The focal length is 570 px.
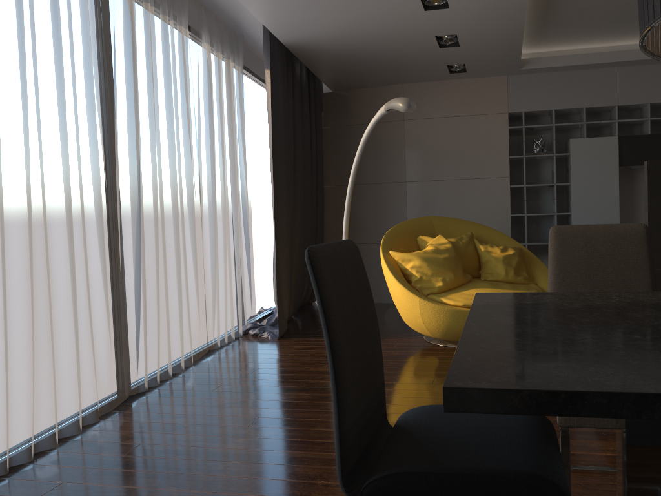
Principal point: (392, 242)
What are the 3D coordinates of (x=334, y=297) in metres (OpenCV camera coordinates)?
(-0.13, 0.12, 1.27)

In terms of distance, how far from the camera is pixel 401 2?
155 inches

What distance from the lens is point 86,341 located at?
2.89 metres

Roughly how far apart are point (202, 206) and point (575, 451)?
10.2 ft

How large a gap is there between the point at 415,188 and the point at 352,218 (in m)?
0.85

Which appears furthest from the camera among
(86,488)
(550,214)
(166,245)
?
(550,214)

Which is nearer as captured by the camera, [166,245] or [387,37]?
[166,245]

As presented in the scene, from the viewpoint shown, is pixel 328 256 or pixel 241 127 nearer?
pixel 328 256

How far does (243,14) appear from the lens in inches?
181

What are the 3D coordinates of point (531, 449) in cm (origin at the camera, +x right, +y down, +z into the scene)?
(31, 47, 129)

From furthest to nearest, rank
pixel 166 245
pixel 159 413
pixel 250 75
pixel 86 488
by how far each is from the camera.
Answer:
pixel 250 75 > pixel 166 245 > pixel 159 413 > pixel 86 488

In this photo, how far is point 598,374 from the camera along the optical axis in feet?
3.00

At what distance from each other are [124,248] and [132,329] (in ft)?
1.55

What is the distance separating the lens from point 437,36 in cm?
485

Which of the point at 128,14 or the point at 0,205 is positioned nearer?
the point at 0,205

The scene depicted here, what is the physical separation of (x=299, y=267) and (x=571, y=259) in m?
3.93

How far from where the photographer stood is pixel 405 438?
1.39 m

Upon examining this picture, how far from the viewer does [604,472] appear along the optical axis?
2198 millimetres

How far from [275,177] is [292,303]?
138cm

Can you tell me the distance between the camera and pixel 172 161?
149 inches

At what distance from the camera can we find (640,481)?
1271mm

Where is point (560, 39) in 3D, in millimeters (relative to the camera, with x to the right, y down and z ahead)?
(1643, -1988, 5556)

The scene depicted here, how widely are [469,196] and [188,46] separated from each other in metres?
3.34
